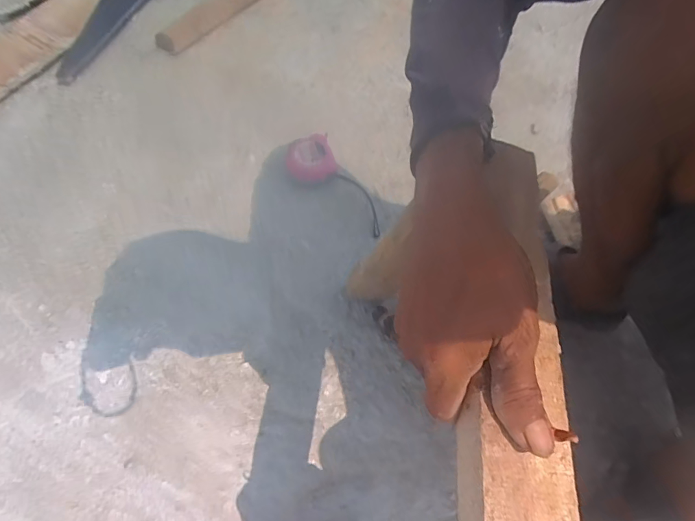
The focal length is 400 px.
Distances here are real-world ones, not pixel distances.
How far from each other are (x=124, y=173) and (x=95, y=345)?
0.273 m

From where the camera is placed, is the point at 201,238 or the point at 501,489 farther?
the point at 201,238

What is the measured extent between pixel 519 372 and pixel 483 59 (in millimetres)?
203

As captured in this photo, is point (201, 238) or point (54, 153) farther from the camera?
point (54, 153)

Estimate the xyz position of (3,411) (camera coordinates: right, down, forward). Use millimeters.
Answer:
(-414, 182, 485)

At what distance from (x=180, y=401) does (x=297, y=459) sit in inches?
6.40

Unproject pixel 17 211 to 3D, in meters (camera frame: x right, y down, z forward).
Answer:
(-0.505, -0.075, 0.619)

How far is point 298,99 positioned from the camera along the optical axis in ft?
2.651

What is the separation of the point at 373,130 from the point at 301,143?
14.3 cm

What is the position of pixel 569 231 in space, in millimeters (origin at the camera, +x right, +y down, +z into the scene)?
(351, -46, 643)

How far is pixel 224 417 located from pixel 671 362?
0.503 m

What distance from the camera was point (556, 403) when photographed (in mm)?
225

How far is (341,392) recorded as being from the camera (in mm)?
517

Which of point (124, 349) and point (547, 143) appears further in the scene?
point (547, 143)

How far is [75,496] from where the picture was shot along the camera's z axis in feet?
1.473

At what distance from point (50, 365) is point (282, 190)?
389 millimetres

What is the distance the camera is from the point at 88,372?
513 millimetres

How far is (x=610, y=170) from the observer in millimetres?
297

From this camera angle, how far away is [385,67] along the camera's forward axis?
0.855 meters

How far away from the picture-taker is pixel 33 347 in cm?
52.7

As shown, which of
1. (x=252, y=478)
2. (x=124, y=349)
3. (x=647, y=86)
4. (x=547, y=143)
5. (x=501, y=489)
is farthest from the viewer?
(x=547, y=143)

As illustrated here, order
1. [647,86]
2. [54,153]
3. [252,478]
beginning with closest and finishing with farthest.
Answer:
1. [647,86]
2. [252,478]
3. [54,153]

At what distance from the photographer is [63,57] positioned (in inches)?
31.07
